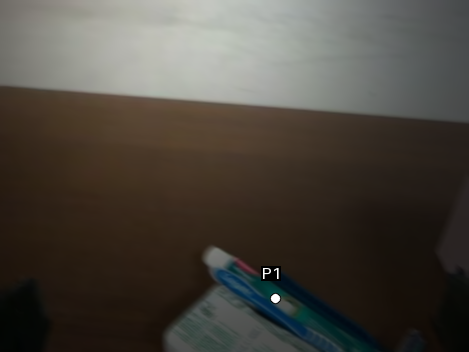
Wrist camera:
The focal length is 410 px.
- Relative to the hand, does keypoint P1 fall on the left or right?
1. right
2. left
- 1
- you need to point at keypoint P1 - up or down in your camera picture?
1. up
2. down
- 2
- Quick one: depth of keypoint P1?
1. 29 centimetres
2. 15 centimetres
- 1
